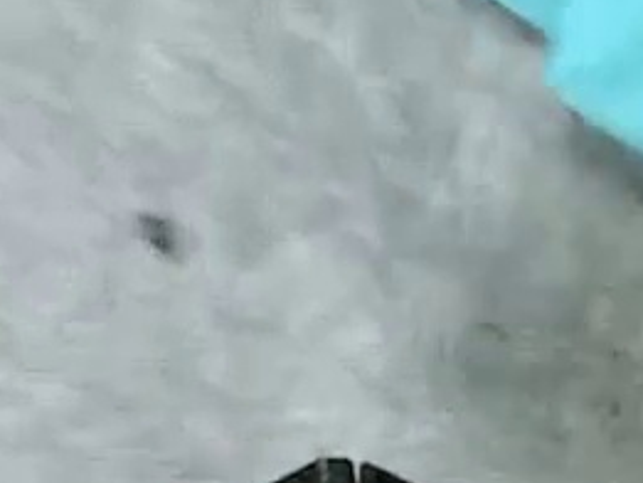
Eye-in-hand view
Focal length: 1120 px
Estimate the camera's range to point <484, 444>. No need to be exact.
15cm
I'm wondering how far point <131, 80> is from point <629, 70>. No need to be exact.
6cm
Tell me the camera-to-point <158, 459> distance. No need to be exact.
15cm
